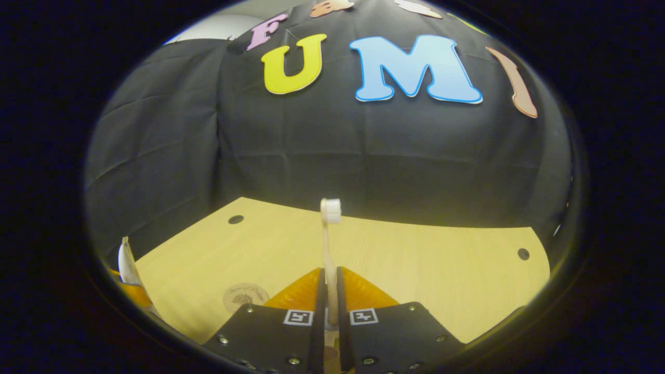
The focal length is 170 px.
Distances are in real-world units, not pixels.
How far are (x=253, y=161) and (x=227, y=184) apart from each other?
22.1cm

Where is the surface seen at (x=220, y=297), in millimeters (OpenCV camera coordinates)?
(-196, 209, 177)

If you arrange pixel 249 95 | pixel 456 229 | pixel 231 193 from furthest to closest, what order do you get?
pixel 231 193, pixel 249 95, pixel 456 229

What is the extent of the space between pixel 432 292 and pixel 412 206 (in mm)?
288

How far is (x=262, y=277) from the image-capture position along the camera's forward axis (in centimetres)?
24.5

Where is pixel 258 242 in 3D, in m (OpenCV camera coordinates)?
(-0.174, 0.135, 0.342)

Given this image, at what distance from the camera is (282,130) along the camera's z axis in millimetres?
546

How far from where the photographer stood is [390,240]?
341 millimetres

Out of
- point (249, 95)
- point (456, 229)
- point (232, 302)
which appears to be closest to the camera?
point (232, 302)

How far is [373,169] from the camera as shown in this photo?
45.4cm

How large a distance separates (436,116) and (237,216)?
0.650m

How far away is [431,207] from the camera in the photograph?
40.6 cm

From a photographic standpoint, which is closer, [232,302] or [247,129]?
[232,302]

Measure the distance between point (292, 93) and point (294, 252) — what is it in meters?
0.561

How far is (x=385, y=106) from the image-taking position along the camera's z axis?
375 millimetres

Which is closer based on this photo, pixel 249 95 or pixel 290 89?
pixel 290 89

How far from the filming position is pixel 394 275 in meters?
0.247

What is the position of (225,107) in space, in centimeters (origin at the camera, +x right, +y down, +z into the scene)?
(-55.7, -49.1, 61.3)

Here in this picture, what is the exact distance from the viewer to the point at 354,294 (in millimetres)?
92

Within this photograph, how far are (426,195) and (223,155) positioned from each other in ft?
3.018

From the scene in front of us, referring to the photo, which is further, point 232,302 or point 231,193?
point 231,193

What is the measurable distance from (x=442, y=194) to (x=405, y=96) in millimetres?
311

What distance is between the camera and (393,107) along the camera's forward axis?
36.7 cm
